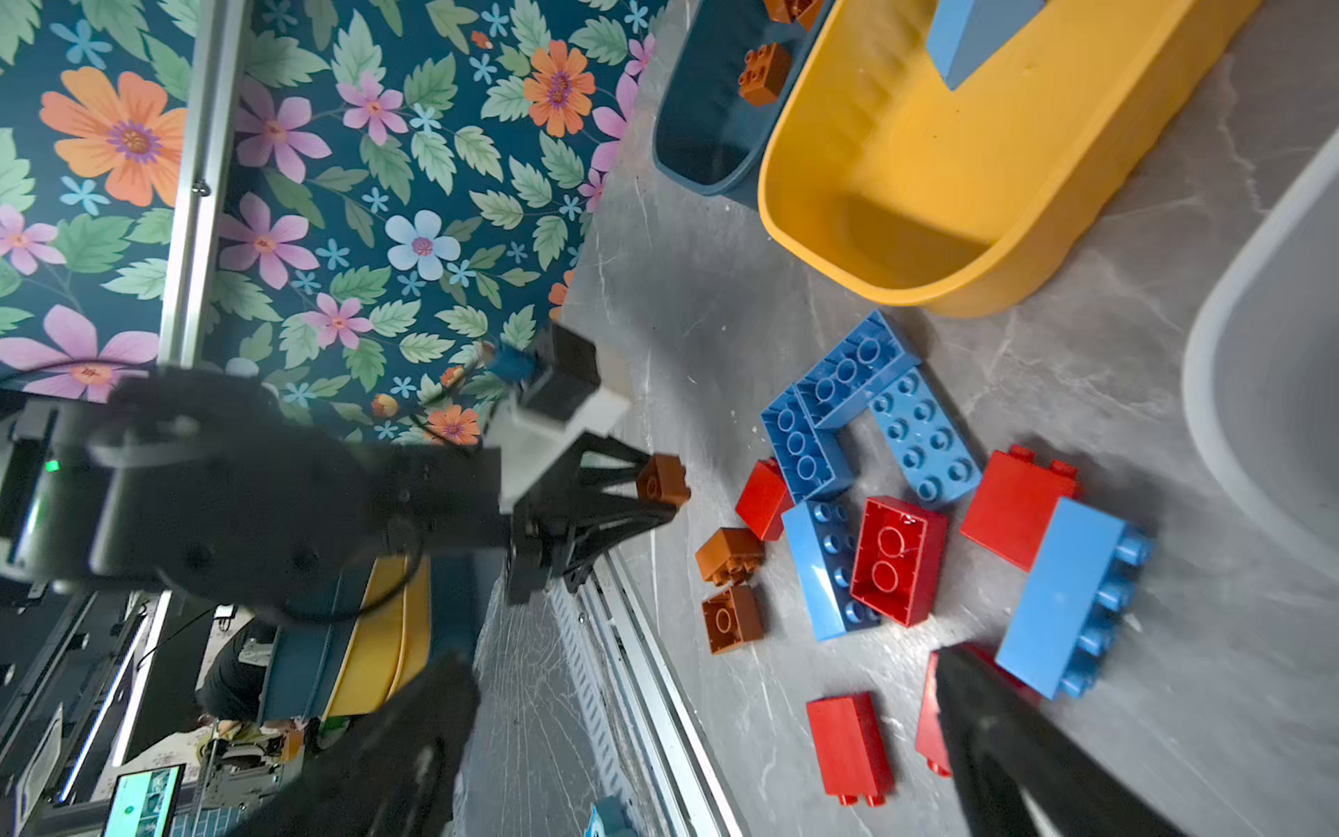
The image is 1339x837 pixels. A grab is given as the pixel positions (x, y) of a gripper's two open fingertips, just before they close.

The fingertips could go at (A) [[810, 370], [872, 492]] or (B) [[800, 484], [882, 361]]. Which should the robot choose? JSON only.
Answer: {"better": "A", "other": "too_narrow"}

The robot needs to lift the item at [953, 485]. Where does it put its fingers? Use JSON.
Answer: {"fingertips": [[879, 656], [879, 483]]}

